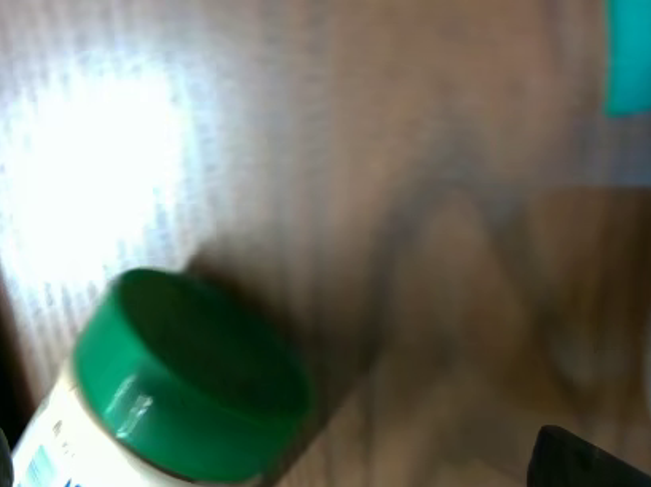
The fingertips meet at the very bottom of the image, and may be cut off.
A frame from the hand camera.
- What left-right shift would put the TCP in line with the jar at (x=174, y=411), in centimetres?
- About 2.0 centimetres to the left.
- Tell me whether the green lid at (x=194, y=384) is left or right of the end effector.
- Pretty sure it's left.
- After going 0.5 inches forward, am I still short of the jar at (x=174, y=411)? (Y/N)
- Y
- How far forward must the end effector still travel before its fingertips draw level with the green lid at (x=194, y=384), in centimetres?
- Close to 3.0 centimetres.
